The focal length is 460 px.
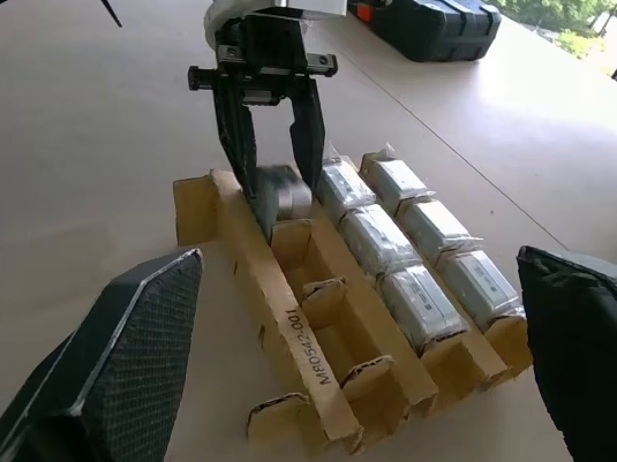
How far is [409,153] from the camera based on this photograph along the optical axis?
42.5cm

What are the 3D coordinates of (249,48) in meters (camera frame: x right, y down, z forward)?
(-0.032, -0.101, 0.252)

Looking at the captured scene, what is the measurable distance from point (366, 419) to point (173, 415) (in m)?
0.161

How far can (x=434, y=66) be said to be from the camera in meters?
0.583

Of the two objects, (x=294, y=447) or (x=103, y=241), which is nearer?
(x=294, y=447)

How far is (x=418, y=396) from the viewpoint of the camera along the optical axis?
214 mm

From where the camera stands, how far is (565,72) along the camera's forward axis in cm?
66.9

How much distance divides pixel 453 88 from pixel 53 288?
0.478m

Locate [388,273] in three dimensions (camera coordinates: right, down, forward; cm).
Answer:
(4.4, 2.4, 25.2)

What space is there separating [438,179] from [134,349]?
14.63 inches

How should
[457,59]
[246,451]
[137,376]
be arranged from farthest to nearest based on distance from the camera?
[457,59] → [246,451] → [137,376]

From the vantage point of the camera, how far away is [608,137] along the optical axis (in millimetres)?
528

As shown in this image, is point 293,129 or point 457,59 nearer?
point 293,129

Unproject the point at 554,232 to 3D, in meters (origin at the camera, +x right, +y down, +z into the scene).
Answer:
(0.208, 0.001, 0.381)

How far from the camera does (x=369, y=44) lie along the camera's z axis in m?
0.595

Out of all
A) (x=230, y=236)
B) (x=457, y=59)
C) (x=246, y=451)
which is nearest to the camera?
(x=246, y=451)

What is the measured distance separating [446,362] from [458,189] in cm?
20.0

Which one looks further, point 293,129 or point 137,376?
point 293,129

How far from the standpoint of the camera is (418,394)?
0.706 feet

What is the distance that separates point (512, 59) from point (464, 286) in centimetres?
53.1

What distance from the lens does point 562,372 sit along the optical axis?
7.9 cm

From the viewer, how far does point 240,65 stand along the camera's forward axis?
257mm

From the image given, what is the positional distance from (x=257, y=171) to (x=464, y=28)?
16.30 inches
